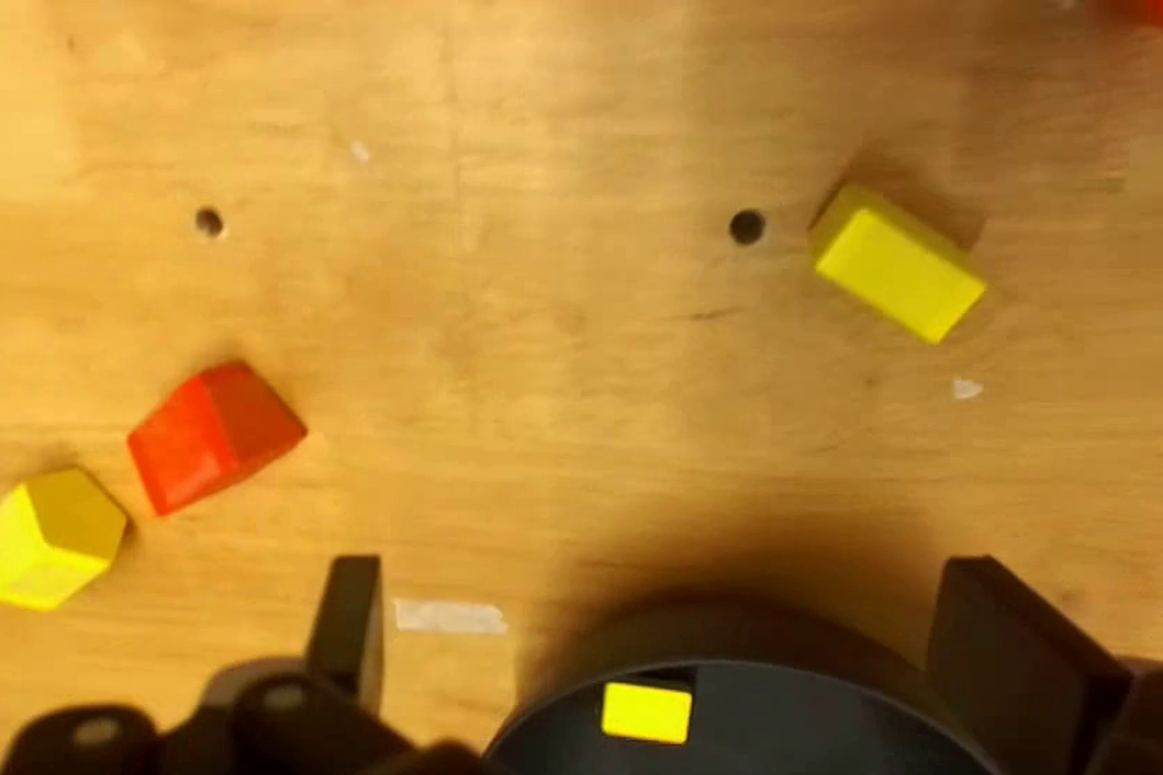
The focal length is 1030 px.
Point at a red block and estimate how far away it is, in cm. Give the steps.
Pixel: (213, 437)
Edges: (136, 469), (280, 397)
Size in the image = sqrt((280 - 136)**2 + (469 - 397)**2) = 161 px
Physical size ~ 5.1 cm
Distance from the camera = focal length * physical size / size in the image = 1030 * 5.1 / 161 = 32.6 cm
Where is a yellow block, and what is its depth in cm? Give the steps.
Pixel: (45, 540)
Edges: (1, 500), (85, 586)
Size in the image = sqrt((85 - 1)**2 + (586 - 500)**2) = 120 px
Physical size ~ 4.1 cm
Distance from the camera = focal length * physical size / size in the image = 1030 * 4.1 / 120 = 35.2 cm
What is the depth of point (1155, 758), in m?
0.10
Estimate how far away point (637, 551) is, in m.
0.34
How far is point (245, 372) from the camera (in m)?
0.33
